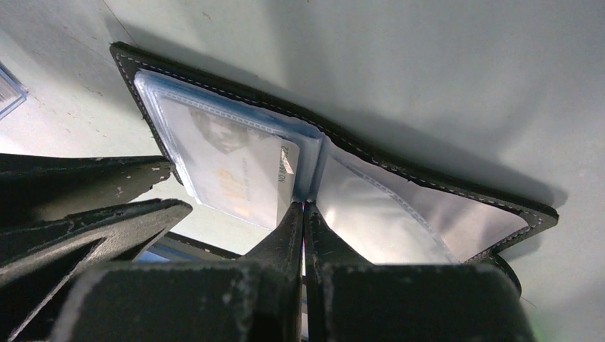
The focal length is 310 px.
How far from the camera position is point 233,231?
24.6 centimetres

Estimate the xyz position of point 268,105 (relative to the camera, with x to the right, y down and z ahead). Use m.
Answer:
(-0.012, -0.022, 0.102)

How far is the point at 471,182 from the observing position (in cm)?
9.5

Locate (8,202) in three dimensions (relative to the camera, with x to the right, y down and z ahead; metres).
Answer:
(-0.116, 0.012, 0.119)

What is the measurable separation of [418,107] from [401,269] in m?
0.060

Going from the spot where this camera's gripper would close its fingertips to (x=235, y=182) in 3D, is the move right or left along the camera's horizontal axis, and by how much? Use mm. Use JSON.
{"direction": "left", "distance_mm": 32}

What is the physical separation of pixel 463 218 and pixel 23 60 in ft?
0.708

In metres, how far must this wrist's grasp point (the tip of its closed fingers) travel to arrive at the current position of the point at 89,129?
0.151

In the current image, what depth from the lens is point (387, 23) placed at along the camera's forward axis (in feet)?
0.226

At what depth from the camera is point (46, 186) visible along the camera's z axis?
0.403 feet

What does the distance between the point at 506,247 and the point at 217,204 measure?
13.7 centimetres

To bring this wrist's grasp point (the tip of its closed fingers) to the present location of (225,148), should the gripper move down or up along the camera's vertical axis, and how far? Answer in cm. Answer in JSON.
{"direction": "up", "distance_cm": 2.7}

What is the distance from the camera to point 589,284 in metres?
0.115

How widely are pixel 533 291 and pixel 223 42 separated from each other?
6.37 inches

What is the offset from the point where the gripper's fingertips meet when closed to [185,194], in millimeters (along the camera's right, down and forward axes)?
(-84, -1, 68)

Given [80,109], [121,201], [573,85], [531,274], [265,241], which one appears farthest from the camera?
[80,109]

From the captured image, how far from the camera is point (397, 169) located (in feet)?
0.312

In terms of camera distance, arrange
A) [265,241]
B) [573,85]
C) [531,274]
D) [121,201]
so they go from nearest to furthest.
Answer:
[573,85]
[265,241]
[531,274]
[121,201]

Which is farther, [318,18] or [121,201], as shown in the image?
[121,201]

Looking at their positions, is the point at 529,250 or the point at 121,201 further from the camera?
the point at 121,201

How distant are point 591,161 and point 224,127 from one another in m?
0.107

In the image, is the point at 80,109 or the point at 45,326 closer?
the point at 45,326

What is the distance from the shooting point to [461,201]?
95mm

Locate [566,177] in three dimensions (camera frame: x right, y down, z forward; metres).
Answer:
(0.071, 0.001, 0.082)

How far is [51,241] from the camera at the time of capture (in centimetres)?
10.8

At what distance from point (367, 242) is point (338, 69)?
7.8 centimetres

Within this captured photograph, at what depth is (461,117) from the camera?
0.080 metres
